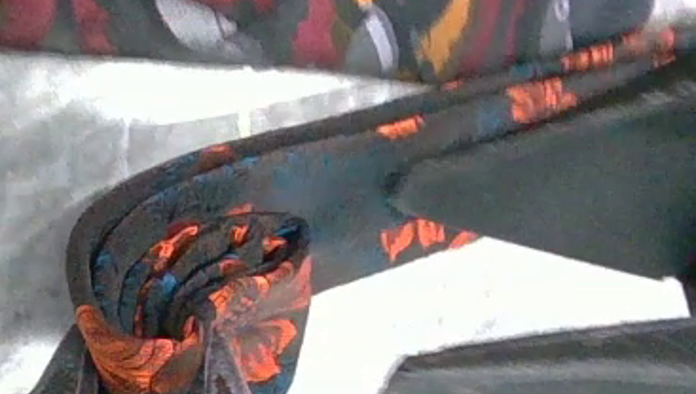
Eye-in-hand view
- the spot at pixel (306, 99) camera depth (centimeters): 20.4
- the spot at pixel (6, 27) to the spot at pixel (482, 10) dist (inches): 5.6
